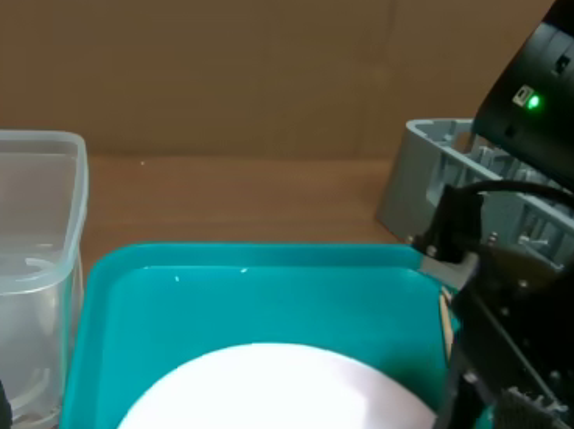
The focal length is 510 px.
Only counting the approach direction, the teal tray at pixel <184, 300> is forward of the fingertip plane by 241 millimetres.
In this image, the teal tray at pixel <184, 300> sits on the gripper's left.
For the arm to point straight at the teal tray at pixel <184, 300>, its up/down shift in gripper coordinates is 141 millimetres down.
